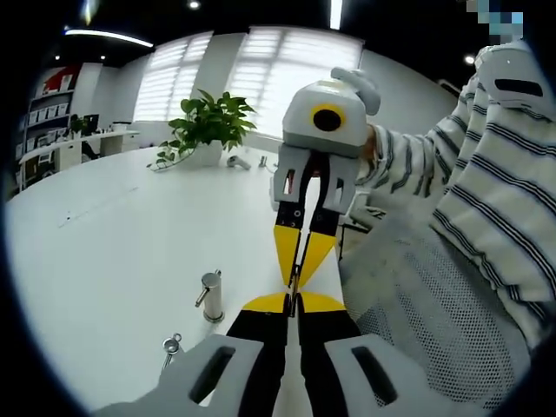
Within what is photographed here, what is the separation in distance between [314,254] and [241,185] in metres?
0.541

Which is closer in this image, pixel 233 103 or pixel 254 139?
pixel 233 103

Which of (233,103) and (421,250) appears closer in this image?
(421,250)

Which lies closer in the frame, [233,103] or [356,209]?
[233,103]

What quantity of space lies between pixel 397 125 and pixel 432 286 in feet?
7.893

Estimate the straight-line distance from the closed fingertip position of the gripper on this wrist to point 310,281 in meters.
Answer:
0.176

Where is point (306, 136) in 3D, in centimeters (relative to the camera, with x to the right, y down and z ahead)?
(1.4, -6.5, 15.0)

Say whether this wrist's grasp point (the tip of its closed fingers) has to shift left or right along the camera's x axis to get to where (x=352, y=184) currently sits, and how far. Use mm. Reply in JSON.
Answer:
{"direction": "right", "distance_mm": 53}

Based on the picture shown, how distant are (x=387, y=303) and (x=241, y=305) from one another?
0.708 feet

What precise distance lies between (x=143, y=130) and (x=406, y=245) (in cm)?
400.9

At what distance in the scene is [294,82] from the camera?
6.486 feet

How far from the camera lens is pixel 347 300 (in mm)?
301

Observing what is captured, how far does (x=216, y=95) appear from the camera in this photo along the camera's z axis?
212.4cm

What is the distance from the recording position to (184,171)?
2.048ft

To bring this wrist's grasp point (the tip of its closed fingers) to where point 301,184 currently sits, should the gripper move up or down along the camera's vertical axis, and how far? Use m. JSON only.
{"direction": "up", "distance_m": 0.083}

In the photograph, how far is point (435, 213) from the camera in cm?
21.1

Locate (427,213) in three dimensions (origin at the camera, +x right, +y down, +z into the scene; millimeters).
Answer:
(221, 2, 234)

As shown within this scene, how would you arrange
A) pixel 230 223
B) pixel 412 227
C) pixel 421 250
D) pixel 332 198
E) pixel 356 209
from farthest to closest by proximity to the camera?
1. pixel 356 209
2. pixel 230 223
3. pixel 412 227
4. pixel 421 250
5. pixel 332 198

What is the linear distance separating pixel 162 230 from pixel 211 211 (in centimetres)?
13.7

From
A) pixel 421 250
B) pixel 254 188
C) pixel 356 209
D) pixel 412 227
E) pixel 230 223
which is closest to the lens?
pixel 421 250

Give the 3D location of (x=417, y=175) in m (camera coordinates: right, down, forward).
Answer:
(0.226, -0.066, 0.265)

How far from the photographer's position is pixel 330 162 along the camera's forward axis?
165 mm

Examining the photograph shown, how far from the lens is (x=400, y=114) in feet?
5.963

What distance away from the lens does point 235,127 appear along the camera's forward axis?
2.515 feet

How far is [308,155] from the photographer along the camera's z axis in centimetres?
16.6

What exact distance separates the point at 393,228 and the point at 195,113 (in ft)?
2.830

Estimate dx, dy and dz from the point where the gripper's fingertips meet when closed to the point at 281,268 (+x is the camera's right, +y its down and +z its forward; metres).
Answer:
(-0.010, -0.015, 0.021)
